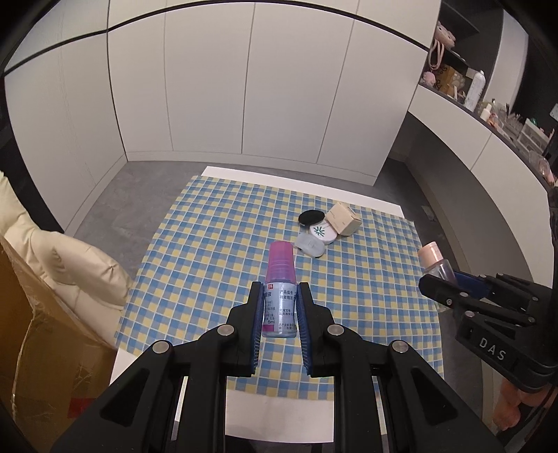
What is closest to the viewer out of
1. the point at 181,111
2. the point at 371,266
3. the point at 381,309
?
the point at 381,309

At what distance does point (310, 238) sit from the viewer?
39.6cm

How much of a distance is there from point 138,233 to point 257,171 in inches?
30.94

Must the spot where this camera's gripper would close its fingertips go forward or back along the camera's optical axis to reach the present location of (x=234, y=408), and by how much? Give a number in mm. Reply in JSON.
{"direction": "forward", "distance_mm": 85}

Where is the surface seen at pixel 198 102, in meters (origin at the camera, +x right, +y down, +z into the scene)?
(-0.441, -0.742, 0.967)

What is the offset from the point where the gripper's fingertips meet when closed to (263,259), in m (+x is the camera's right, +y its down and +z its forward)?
(-0.024, 0.007, 0.242)

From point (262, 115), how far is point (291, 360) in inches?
45.00

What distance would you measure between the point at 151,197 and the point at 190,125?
19.00 inches

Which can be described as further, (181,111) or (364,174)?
(364,174)

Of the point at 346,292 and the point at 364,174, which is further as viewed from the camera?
the point at 364,174

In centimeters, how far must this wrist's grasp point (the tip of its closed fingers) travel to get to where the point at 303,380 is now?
21.5

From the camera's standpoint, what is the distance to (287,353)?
277mm

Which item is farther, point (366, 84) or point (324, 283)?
point (366, 84)

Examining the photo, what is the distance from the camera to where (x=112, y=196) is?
1.023 m

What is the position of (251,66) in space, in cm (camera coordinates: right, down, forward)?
(-12.6, -84.5, 81.4)

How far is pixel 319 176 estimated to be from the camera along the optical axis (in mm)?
1342

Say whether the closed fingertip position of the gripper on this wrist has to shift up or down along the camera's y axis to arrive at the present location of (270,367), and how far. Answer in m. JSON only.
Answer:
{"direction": "down", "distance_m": 0.152}

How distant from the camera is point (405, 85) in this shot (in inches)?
30.92

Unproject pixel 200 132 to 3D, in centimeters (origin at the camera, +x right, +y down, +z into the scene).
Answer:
(-46.1, -62.0, 112.4)

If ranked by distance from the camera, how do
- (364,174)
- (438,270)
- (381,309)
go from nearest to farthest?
(438,270), (381,309), (364,174)

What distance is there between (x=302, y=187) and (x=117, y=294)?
46.4cm

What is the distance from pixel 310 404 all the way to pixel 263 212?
36.6 centimetres

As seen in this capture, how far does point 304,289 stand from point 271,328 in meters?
0.026

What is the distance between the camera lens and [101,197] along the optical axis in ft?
3.294

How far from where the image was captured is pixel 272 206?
1.500ft

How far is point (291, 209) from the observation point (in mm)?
459

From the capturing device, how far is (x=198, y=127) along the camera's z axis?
3.586ft
